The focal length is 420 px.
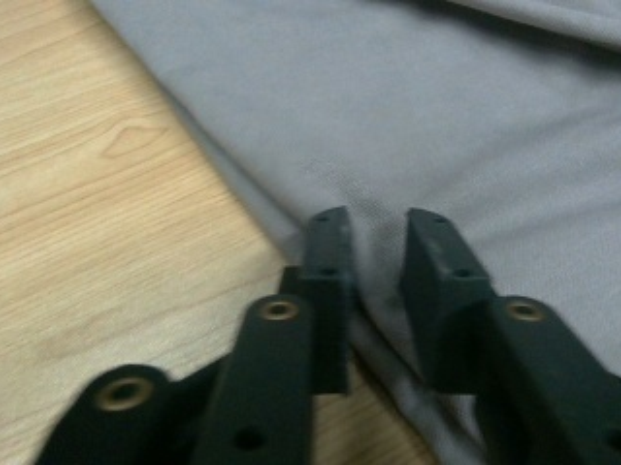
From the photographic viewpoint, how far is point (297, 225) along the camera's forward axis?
0.343 feet

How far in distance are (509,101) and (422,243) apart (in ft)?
0.264

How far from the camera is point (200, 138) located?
0.131 m

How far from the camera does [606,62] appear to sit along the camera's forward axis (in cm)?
14.7

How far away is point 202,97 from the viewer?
0.444 ft

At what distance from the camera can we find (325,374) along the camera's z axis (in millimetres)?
78

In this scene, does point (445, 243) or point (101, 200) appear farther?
point (101, 200)

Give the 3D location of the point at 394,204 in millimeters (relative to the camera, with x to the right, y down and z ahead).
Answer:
(22, -7, 108)

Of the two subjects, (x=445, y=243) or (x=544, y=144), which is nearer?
(x=445, y=243)

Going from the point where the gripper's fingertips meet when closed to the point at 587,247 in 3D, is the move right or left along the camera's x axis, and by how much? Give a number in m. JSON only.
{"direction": "right", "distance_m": 0.050}

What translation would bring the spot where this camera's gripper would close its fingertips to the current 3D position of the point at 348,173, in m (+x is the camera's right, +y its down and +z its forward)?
(-0.007, -0.024, 0.002)

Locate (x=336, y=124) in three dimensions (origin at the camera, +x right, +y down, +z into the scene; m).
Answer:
(0.008, -0.033, 0.129)

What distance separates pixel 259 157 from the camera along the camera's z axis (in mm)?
118

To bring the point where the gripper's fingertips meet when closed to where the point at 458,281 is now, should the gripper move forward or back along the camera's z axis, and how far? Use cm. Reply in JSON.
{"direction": "back", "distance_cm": 4.1}

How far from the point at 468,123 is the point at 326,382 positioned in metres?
0.092

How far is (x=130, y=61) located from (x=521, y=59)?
0.144 m

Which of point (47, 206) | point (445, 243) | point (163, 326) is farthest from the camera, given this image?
point (47, 206)

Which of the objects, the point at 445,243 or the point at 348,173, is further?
the point at 348,173

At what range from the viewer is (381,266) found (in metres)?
0.098

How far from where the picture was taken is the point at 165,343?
107 millimetres

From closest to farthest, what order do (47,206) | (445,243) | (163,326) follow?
(445,243)
(163,326)
(47,206)

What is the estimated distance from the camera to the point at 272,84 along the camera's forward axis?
0.141 m

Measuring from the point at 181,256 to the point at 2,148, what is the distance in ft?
0.248

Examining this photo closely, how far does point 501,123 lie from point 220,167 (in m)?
0.087

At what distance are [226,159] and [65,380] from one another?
2.69 inches

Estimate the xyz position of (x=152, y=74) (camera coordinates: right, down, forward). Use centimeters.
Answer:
(-5.5, -5.5, 14.9)

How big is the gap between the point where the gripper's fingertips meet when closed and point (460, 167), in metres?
0.036
